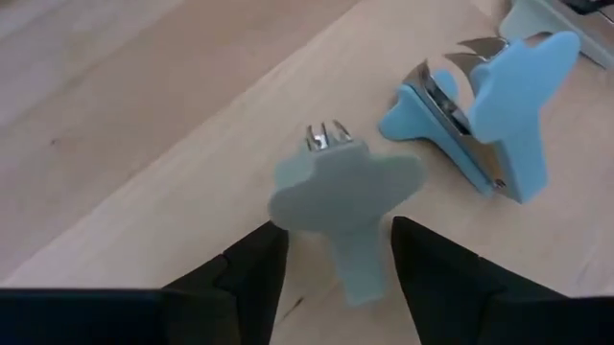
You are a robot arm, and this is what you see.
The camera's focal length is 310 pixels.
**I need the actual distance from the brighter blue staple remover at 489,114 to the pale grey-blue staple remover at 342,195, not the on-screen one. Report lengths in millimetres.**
42

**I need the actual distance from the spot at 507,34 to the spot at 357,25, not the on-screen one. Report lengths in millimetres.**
62

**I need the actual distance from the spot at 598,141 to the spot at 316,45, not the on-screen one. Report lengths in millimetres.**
117

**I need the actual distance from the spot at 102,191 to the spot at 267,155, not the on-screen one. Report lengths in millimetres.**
62

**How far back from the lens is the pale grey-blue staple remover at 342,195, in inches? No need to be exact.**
3

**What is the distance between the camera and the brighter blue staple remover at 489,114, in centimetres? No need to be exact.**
8

